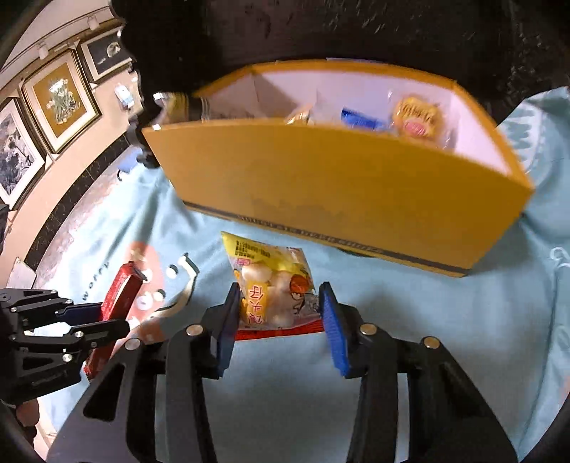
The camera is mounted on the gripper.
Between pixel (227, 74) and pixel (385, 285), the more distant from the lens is pixel (227, 74).
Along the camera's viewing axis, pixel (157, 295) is 19.3 cm out.
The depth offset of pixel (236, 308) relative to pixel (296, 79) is -18.0 cm.
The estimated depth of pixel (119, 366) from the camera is 5.0 cm.
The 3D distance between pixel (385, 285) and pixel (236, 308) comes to 12.8 cm.
